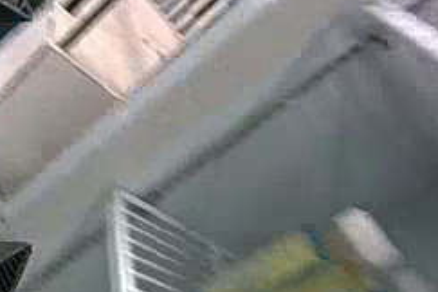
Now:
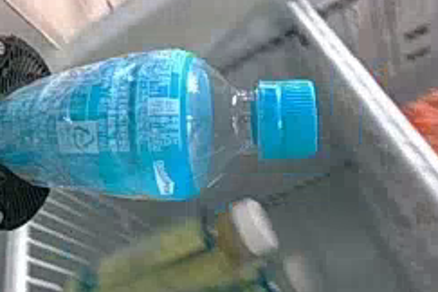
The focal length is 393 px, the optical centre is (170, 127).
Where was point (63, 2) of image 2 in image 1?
[120, 58]
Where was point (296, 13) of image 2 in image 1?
[378, 14]
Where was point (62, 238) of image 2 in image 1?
[160, 271]
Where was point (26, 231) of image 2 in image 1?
[128, 263]
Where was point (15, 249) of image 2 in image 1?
[122, 280]
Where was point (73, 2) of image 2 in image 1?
[128, 57]
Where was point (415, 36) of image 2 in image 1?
out of view
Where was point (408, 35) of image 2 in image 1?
out of view
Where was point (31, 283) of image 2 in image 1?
out of view
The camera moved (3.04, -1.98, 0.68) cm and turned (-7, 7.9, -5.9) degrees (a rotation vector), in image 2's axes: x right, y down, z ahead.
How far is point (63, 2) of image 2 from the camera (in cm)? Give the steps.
Same point in image 1: (120, 58)
Lens distortion: small
Without the rotation = (120, 58) rotated by (7, -7.9, 5.9) degrees = (72, -3)
Shift in x = 72 - 63 = 9 px, too small to triangulate
Depth ~ 143.9 cm
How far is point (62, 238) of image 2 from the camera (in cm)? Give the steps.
Same point in image 1: (160, 271)
Lens distortion: small
Without the rotation = (160, 271) rotated by (7, -7.9, 5.9) degrees = (95, 216)
Shift in x = 95 - 62 = 33 px
Pixels from centre = 95 - 170 = -75 px
Depth = (focal length * move right - pixels from centre * move ahead) / shift = (393 * 3.04 - (-75) * 0.68) / 33 = (1194.72 - (-51)) / 33 = 1245.72 / 33 = 37.7 cm
